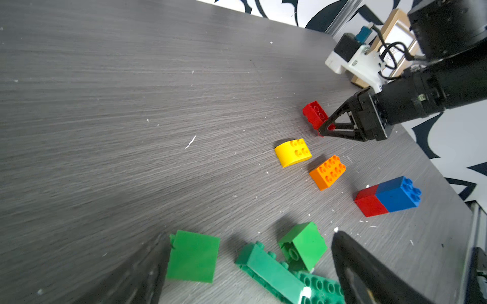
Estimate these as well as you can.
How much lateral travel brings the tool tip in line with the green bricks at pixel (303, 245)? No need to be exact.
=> Right 61 mm
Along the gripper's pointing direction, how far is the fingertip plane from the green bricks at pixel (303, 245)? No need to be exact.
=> 58 mm
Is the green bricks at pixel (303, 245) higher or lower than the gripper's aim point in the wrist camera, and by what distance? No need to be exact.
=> Down 86 mm
